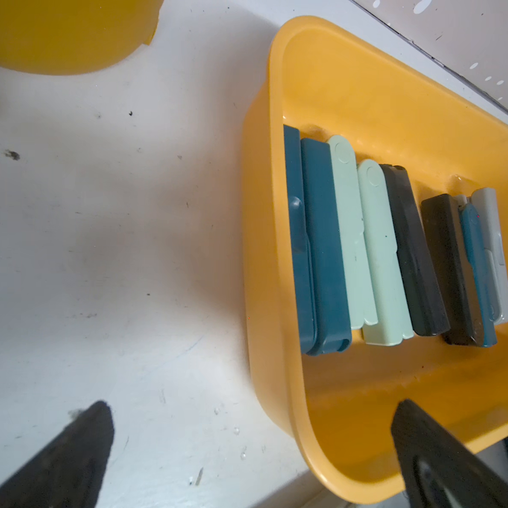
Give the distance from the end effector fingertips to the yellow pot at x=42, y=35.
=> Around 175 mm, I'd say.
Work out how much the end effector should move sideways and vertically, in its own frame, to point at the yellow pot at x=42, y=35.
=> The gripper should go 95 mm left and 111 mm up.
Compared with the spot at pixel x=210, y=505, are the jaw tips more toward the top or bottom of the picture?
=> The jaw tips are closer to the top edge than the spot at pixel x=210, y=505.
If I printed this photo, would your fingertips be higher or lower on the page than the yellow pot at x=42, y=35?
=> The fingertips are lower in the photo.
